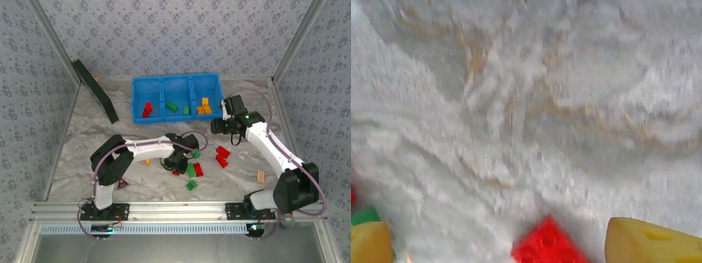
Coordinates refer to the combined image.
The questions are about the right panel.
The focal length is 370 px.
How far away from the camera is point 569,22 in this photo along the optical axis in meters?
0.235

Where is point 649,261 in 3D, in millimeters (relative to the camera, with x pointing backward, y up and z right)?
(-74, -24, 23)

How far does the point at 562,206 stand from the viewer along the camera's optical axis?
9.40 inches

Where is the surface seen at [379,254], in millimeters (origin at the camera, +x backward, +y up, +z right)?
(-87, -29, -35)

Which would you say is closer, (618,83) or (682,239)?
(682,239)

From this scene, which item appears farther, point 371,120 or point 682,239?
point 371,120

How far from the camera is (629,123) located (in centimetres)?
23.5

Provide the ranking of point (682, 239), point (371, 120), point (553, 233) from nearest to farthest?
point (682, 239) < point (553, 233) < point (371, 120)

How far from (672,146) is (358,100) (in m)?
0.208

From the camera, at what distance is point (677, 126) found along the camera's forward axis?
234 mm

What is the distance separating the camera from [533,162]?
239 millimetres

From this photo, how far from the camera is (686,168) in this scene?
0.767ft

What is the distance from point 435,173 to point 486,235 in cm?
5.2

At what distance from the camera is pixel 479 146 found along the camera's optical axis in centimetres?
24.1

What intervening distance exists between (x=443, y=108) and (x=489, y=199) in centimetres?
6.7

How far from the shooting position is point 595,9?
0.768ft

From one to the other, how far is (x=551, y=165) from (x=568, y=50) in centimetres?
7.4

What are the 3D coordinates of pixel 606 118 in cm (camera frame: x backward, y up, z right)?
(-23.6, 0.8, 5.0)

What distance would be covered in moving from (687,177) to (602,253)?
0.230ft

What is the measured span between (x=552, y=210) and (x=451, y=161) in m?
0.072

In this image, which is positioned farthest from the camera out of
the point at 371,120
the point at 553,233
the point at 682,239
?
the point at 371,120

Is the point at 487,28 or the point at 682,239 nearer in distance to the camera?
the point at 682,239

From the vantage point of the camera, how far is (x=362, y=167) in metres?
0.245
